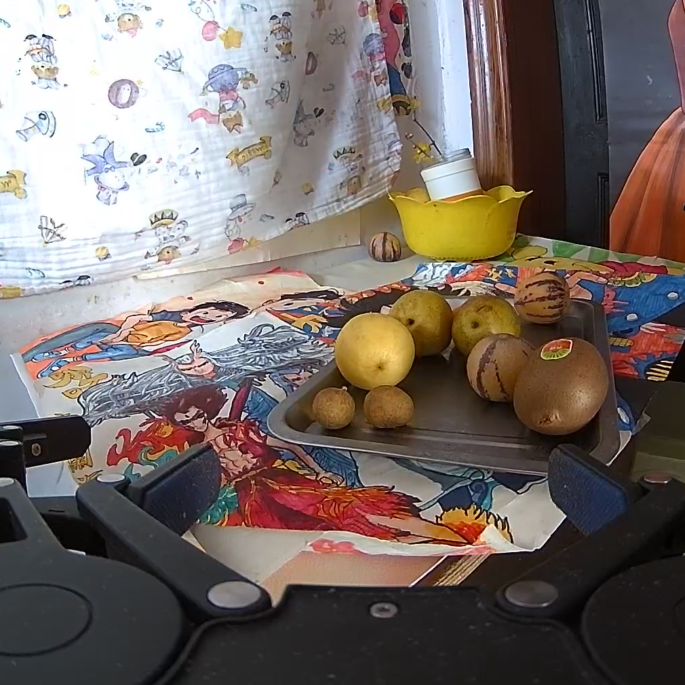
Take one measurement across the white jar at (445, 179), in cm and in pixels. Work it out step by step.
True size ~ 7.9 cm
Edge pixels: (425, 187), (475, 168)
Size in pixels = sqrt((475 - 425)**2 + (187 - 168)**2) = 53 px
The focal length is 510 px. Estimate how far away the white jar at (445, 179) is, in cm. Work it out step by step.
Depth = focal length * true size / size in pixels = 510 * 7.9 / 53 = 76.0 cm
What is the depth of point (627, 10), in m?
0.759
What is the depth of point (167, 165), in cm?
50.2
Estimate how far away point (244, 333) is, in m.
0.471
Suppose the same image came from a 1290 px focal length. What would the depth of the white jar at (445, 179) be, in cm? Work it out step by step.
Depth = focal length * true size / size in pixels = 1290 * 7.9 / 53 = 192.3 cm
